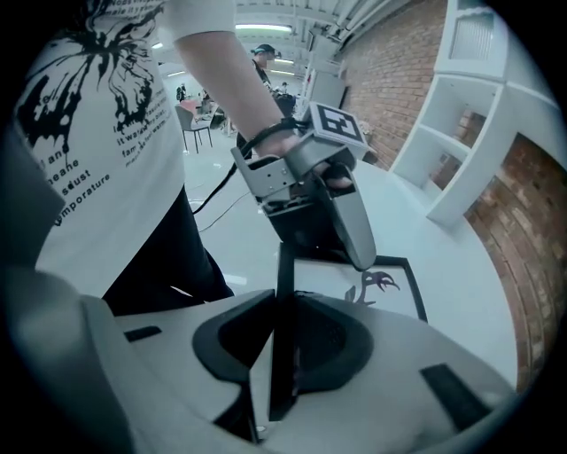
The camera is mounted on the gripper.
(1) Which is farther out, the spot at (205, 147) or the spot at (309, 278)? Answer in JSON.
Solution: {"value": "spot at (205, 147)"}
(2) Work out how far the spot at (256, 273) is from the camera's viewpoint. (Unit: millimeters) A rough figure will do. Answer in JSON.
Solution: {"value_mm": 918}
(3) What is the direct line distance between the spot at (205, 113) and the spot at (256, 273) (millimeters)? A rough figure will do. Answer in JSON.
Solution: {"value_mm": 3979}
